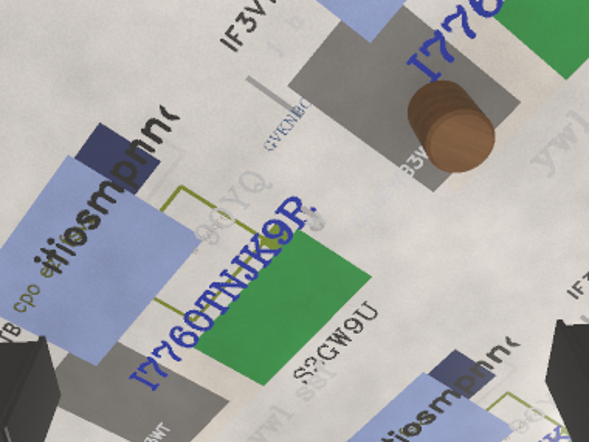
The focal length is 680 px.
Prompt: How much more distant from the viewpoint is the spot at pixel (104, 424) than the spot at pixel (440, 56), in m? No need to be exact. Just the number.
Response: 0.08

Prompt: How much more distant from the viewpoint is the spot at pixel (408, 402) than the cylinder located at (450, 126), in m? No need to be exact. Just the number.
Response: 0.10

Prompt: Tell me if the spot at pixel (231, 242) is nearer to the camera than 0.1 m.
Response: No.

Prompt: Estimate the true distance between the spot at pixel (440, 56) and the cylinder located at (450, 126). I need it in m. No need to be exact. Just the number.
Response: 0.03

Prompt: In this photo, does the spot at pixel (251, 264) lie less than 0.1 m from the point the shot was taken from?
Response: No.

Prompt: how far is it the spot at pixel (6, 296) to the spot at pixel (231, 242)
I need it in m. No need to be exact. Just the number.
Response: 0.09

